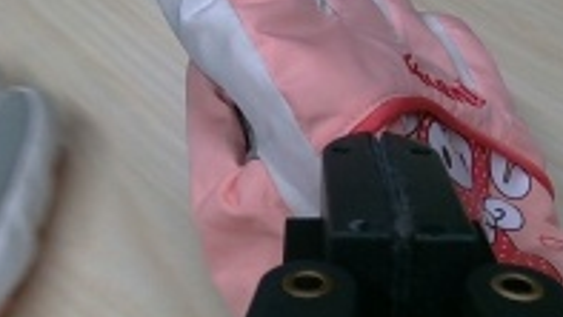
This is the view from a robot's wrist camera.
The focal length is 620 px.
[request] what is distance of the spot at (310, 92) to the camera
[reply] 5.0 inches
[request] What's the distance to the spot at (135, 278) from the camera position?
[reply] 8.6 inches
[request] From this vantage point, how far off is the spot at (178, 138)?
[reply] 9.7 inches
